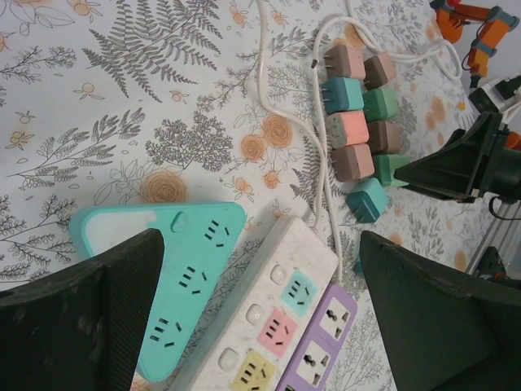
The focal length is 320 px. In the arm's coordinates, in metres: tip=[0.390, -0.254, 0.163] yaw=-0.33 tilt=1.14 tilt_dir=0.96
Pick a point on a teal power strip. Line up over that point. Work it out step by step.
Teal power strip: pixel (201, 232)
Going straight down, the gripper lands at: (183, 244)
Gap right in the picture ≈ 0.016 m
Gap up in the picture ≈ 0.010 m
Picture right, in the arm's axes = (cos(yaw), sin(yaw)) = (cos(-0.33), sin(-0.33)) = (0.946, -0.324)
Picture up, in the arm's axes = (-sin(yaw), cos(yaw)) = (0.324, 0.946)
Move = gap right × picture right + gap up × picture up = 0.016 × (0.946, -0.324) + 0.010 × (0.324, 0.946) = (0.018, 0.004) m
Goal = tip + move = (0.390, -0.254) + (0.018, 0.004) = (0.408, -0.250) m
Length of the move = √(0.018² + 0.004²) = 0.018 m
Lined up already (within 0.02 m)? 0.018 < 0.02, so yes
